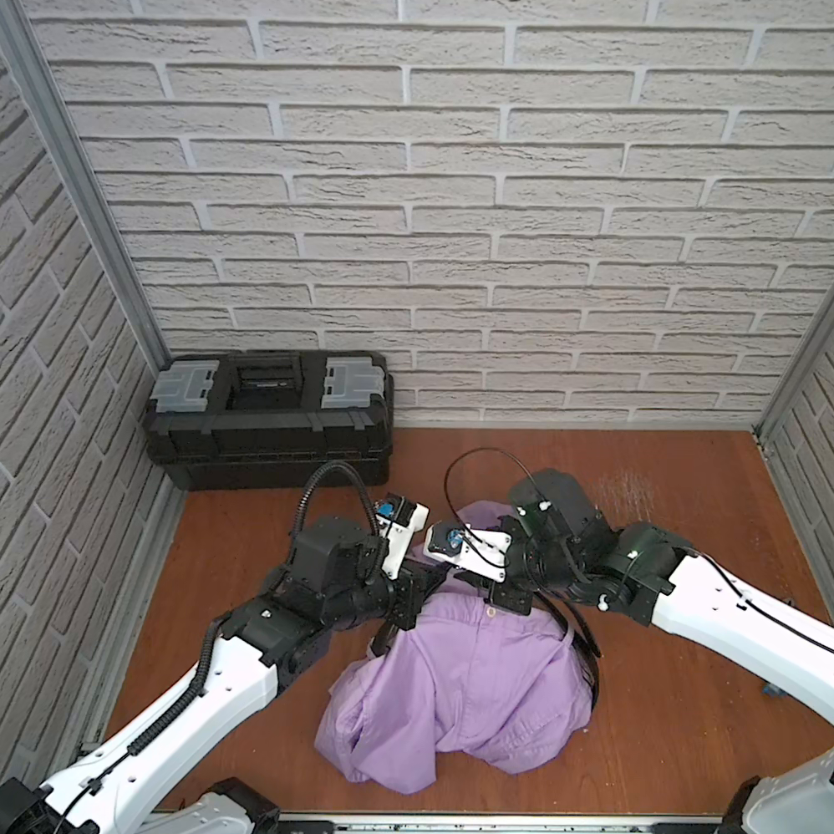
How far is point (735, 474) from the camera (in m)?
1.166
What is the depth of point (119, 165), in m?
0.878
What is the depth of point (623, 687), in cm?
90.0
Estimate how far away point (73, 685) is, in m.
0.910
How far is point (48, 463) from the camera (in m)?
0.832
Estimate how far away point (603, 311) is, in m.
1.074
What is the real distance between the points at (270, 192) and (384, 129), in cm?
20.1
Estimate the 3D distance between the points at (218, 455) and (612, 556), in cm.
72.6
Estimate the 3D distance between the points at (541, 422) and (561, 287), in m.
0.305
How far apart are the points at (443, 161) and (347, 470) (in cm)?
52.3
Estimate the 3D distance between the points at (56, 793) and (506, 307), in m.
0.918
